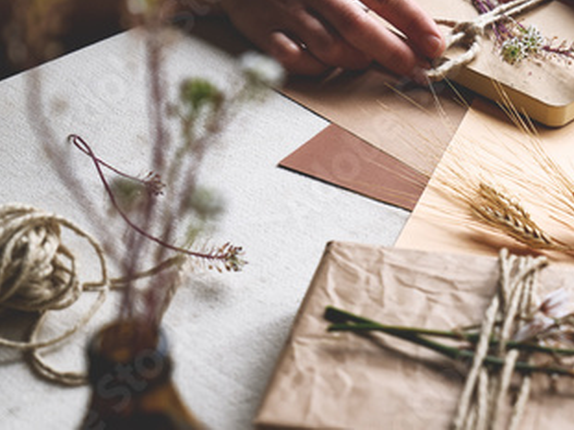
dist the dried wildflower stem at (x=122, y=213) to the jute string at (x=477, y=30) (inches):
11.3
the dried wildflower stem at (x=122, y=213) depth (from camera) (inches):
27.1
